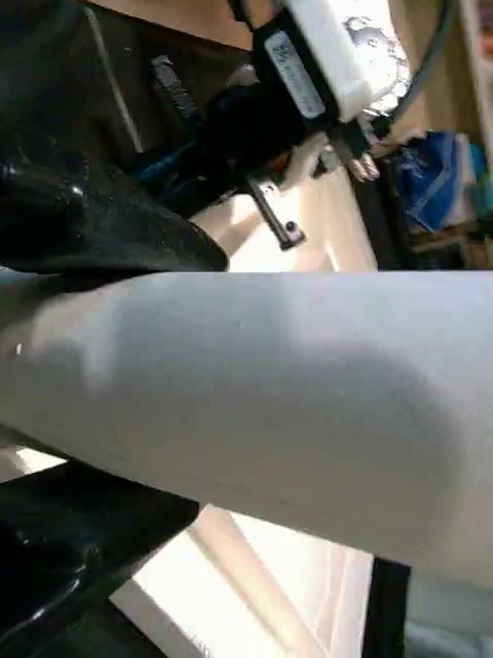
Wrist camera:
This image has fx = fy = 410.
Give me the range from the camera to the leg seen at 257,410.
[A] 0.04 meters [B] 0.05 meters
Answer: [B] 0.05 meters
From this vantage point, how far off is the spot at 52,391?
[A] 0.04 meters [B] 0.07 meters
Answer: [B] 0.07 meters
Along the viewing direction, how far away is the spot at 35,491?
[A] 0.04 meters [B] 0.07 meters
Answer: [B] 0.07 meters
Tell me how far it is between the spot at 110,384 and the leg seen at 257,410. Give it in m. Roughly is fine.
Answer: 0.03 meters.
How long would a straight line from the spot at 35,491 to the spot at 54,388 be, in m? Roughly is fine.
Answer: 0.02 meters.
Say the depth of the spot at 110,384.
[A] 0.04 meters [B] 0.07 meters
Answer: [B] 0.07 meters
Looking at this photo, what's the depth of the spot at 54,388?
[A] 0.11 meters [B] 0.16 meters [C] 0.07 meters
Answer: [C] 0.07 meters
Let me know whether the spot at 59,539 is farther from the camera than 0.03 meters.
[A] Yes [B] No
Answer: [A] Yes
